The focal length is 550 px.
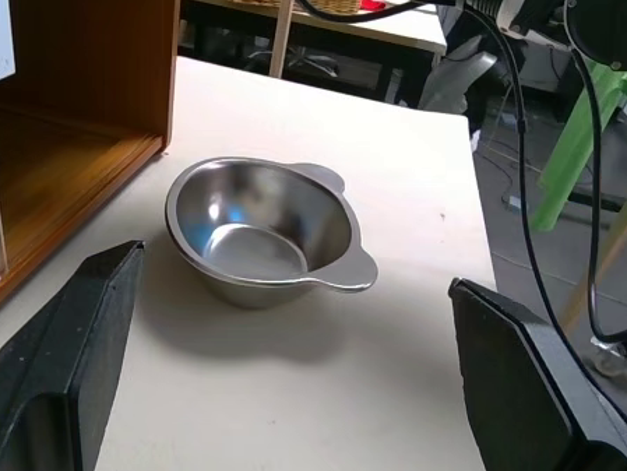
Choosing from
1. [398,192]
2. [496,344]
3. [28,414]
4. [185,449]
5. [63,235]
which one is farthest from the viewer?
[398,192]

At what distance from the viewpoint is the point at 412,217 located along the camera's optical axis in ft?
1.466

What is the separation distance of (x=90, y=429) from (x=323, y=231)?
0.952 ft

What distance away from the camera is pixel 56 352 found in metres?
0.069

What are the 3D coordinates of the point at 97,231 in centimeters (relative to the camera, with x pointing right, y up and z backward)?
(-14.1, 0.3, -35.0)

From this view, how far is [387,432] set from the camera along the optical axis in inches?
10.48

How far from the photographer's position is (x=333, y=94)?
2.192ft

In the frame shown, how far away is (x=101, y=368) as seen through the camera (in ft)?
0.253

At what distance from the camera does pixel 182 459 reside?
229mm

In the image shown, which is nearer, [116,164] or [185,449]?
[185,449]

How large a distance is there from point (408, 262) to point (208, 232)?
13.9 cm

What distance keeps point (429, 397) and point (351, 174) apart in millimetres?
247

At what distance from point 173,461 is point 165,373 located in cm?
5.0

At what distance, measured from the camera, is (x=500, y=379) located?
92 mm

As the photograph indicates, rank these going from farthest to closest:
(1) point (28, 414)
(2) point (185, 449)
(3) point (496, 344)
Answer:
(2) point (185, 449) > (3) point (496, 344) > (1) point (28, 414)

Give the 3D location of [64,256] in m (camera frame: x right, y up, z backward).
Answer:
(-0.151, -0.013, -0.323)

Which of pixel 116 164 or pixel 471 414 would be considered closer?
pixel 471 414

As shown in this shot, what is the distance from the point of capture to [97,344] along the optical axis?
74 mm

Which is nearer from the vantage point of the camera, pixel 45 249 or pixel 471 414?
pixel 471 414

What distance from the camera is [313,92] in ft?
2.165

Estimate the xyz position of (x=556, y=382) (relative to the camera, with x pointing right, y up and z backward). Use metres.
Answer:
(0.033, -0.020, -0.078)

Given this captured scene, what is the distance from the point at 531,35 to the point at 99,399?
309 mm

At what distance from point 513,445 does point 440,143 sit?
536 mm
